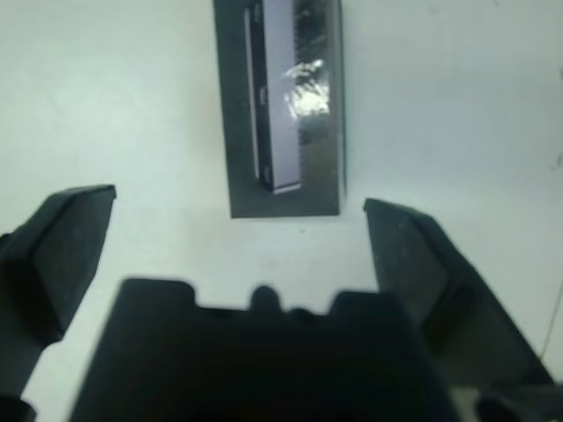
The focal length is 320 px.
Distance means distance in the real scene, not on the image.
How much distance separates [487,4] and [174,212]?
20.7 centimetres

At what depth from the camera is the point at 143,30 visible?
168 mm

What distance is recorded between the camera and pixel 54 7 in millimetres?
160

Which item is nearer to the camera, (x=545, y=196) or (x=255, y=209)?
(x=255, y=209)

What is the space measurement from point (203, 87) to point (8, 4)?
0.112m

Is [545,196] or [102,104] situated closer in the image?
[102,104]

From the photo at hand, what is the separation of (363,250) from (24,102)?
0.678ft

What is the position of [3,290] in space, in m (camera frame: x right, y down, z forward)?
(-0.060, 0.017, 0.062)

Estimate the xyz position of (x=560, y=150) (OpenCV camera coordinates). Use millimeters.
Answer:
(161, -35, 209)

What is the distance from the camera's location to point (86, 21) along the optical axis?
163 millimetres

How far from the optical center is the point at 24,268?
0.065 metres

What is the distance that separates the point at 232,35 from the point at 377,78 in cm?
8.4

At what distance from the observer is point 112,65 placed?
0.548 ft

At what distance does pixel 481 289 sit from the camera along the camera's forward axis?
0.249 feet

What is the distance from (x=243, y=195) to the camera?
16.2 centimetres

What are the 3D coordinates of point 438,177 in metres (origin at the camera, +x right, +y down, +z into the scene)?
(0.089, -0.019, 0.200)

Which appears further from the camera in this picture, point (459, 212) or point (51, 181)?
point (459, 212)

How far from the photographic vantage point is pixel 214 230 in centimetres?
18.3

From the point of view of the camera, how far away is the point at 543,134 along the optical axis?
8.14 inches

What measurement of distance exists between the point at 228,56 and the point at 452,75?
0.412ft

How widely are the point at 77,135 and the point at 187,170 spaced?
6.3 cm
